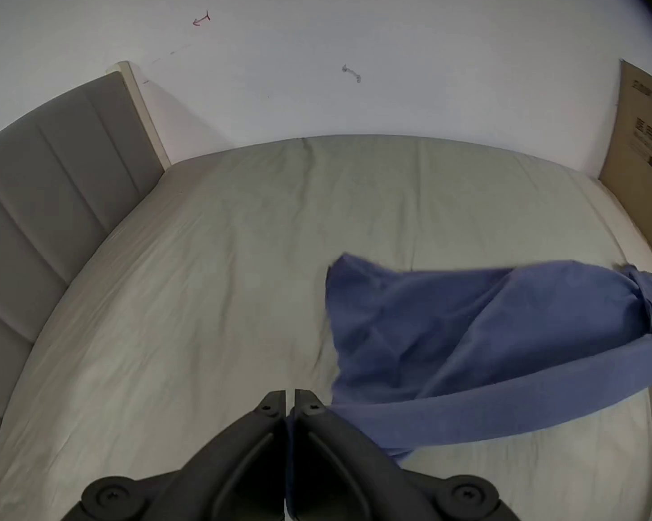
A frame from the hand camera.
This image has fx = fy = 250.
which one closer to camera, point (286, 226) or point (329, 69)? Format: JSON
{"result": "point (286, 226)"}

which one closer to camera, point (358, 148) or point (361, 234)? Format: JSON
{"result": "point (361, 234)"}

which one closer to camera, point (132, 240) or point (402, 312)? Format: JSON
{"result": "point (402, 312)"}

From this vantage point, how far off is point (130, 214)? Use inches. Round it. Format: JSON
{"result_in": 19}

